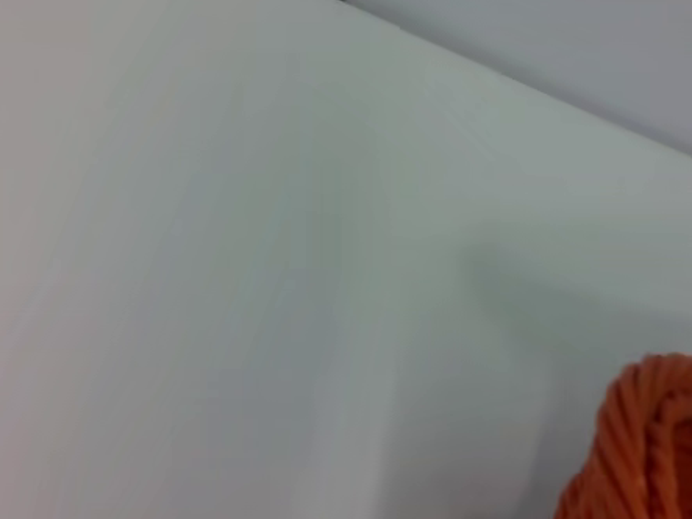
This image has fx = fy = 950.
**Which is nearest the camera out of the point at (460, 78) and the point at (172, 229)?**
the point at (172, 229)

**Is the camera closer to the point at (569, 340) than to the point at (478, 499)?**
nope

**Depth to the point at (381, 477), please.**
31.4 centimetres

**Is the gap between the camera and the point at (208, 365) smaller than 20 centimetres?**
nope

